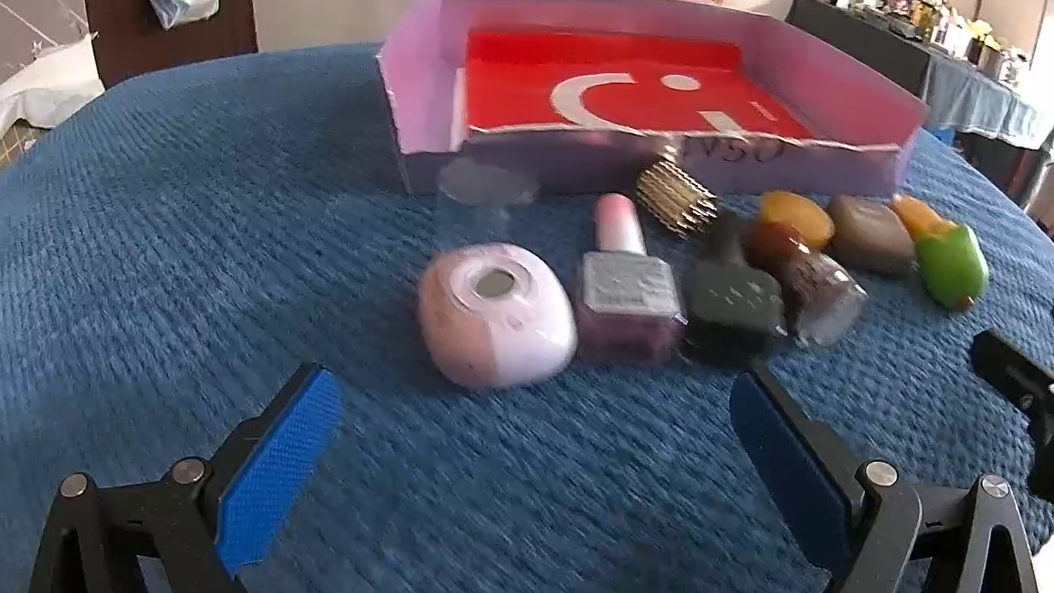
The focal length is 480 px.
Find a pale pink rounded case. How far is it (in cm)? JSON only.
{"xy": [494, 313], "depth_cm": 13.2}
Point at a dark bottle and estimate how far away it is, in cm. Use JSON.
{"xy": [733, 301], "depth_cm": 14.5}
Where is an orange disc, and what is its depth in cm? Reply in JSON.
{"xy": [795, 217], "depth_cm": 19.2}
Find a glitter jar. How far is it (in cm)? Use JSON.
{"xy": [822, 294], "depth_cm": 14.3}
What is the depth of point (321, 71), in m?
0.373
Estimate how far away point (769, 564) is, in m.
0.090
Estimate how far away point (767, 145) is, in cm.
20.7
